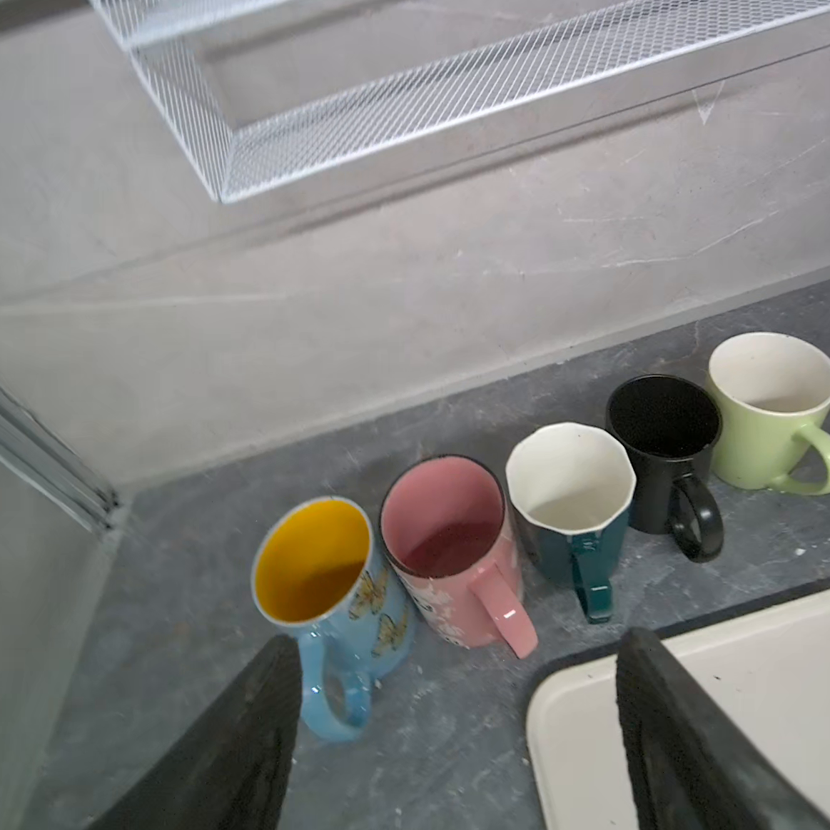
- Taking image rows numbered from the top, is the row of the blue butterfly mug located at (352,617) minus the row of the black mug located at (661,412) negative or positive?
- Positive
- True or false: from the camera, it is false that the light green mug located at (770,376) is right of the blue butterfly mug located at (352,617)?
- False
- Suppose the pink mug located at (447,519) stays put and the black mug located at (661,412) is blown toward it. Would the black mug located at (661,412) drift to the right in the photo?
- No
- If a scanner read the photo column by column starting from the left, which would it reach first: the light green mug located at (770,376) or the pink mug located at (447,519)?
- The pink mug
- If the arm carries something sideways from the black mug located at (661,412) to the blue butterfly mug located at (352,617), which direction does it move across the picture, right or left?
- Left
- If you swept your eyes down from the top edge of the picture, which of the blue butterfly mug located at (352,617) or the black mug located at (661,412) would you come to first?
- The black mug
